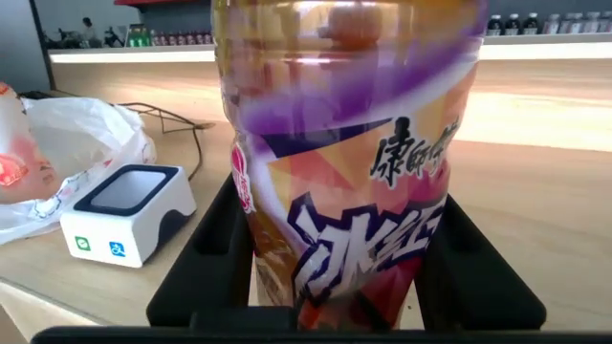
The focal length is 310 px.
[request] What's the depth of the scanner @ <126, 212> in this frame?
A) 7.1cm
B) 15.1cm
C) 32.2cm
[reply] C)
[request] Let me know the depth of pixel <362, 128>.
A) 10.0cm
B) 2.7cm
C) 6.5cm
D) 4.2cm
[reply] C)
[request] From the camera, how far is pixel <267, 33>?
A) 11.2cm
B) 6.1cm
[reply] B)
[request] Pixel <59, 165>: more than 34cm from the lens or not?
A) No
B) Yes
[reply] B)
